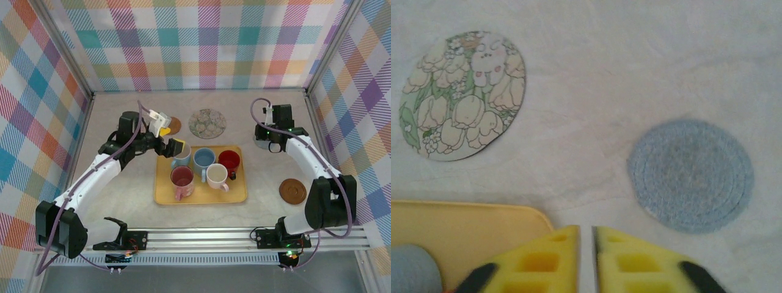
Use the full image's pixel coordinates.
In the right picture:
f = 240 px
The grey-blue coaster at pixel (690, 175) has a width of one hundred eight millimetres.
